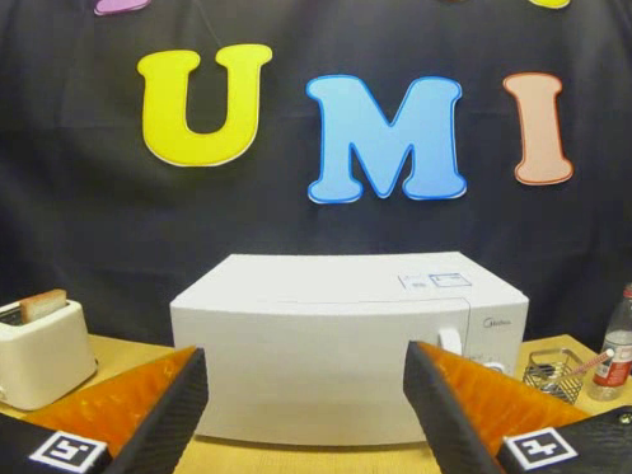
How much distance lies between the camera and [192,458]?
1.431 ft

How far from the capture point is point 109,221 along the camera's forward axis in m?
0.845

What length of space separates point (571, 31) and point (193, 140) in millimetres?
987

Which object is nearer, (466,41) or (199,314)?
(199,314)

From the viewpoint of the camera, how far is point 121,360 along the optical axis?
2.282ft

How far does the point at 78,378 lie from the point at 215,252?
16.39 inches

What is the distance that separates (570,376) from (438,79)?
2.370ft

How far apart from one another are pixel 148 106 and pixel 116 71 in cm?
13.9

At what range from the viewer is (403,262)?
598 mm

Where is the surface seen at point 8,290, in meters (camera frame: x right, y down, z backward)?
(-0.769, 0.185, -0.839)

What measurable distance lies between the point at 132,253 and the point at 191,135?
1.065 ft

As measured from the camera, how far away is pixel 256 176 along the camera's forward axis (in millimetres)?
855

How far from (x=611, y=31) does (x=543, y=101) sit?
33.0 cm

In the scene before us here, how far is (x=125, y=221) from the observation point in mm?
848

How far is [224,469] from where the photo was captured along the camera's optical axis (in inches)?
16.44

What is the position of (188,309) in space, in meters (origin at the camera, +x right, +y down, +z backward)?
(-0.133, 0.091, -0.422)

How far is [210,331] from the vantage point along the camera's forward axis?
0.426 m

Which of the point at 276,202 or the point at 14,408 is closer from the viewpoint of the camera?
the point at 14,408

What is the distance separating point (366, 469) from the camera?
0.419 metres

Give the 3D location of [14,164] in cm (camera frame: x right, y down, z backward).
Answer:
(-72.4, -17.4, -79.8)

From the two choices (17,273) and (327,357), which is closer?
(327,357)
